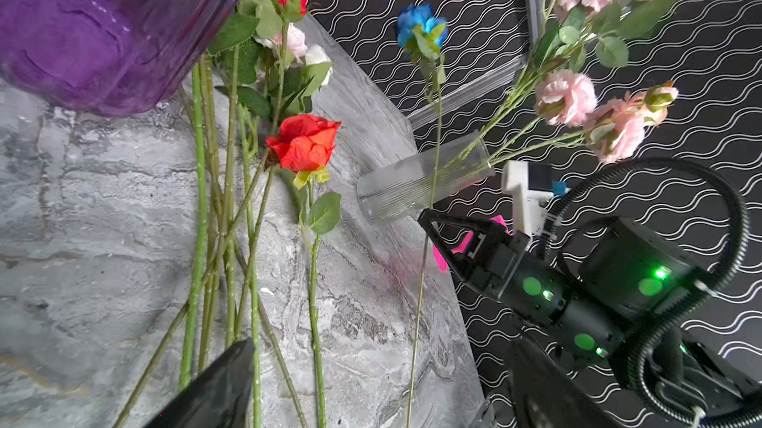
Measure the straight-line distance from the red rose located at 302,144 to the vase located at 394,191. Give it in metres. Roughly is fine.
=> Roughly 0.20 m.
